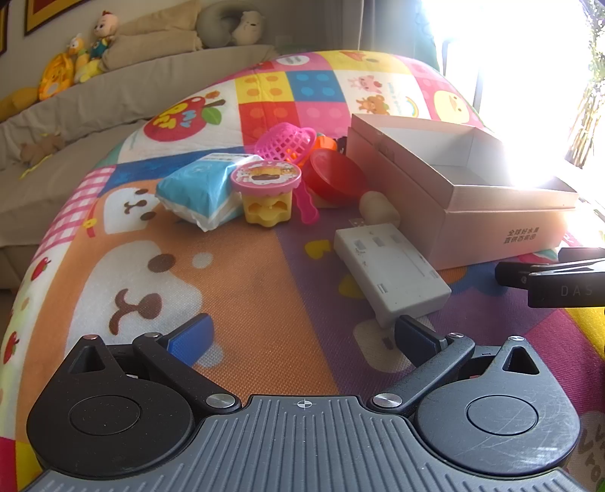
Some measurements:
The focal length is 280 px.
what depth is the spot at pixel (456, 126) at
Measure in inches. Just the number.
12
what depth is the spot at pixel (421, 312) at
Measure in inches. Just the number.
6
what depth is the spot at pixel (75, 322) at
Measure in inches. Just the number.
5
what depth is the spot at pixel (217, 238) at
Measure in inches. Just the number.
9
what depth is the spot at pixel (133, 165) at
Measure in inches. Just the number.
13
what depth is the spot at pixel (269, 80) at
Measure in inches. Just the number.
18
